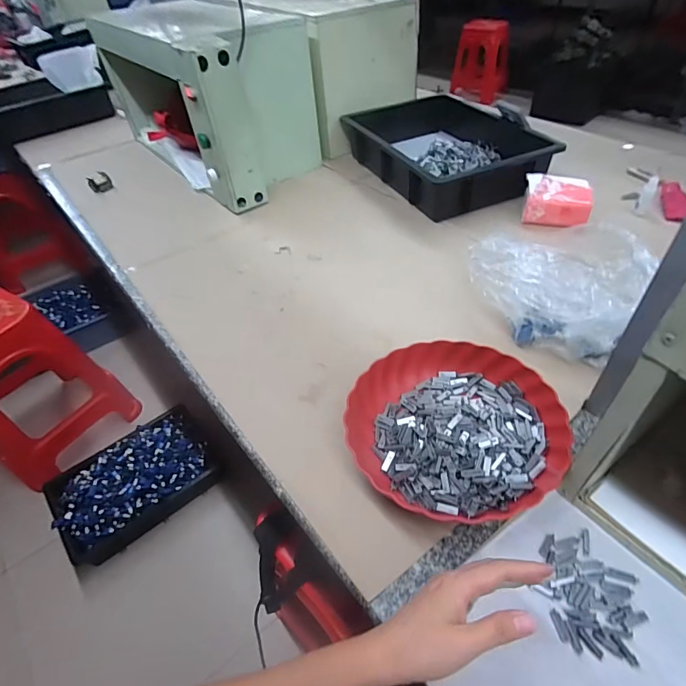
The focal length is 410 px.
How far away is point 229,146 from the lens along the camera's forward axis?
2.886ft

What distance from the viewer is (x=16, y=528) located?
1.481 m

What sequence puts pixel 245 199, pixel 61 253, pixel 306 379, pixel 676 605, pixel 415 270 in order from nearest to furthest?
pixel 676 605 < pixel 306 379 < pixel 415 270 < pixel 245 199 < pixel 61 253

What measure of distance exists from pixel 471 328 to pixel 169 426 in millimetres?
1083

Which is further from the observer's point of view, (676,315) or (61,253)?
(61,253)

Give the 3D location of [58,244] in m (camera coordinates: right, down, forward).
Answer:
(-1.423, -0.473, 2.234)

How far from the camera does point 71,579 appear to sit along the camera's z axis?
1.084 metres

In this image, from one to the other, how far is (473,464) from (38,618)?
4.125ft

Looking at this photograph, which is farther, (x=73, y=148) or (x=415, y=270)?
(x=73, y=148)

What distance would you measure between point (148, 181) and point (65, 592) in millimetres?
1094

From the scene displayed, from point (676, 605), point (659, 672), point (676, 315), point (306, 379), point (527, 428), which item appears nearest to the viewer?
point (676, 315)

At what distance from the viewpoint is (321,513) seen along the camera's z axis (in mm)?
448

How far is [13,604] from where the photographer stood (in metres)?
1.051

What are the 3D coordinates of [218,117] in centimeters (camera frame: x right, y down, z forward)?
(-22.8, -41.5, 84.3)

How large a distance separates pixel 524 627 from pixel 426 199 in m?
0.776

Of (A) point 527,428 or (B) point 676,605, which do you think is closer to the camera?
(B) point 676,605

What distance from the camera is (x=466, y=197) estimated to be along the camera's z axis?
2.754 ft

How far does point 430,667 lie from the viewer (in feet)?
0.798

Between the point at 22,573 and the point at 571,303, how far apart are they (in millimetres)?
1446

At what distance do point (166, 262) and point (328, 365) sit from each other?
1.492ft

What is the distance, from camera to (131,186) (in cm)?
110.6

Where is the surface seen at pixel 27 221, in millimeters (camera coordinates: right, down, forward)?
(-1532, -576, 2193)

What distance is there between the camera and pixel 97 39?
1.220m
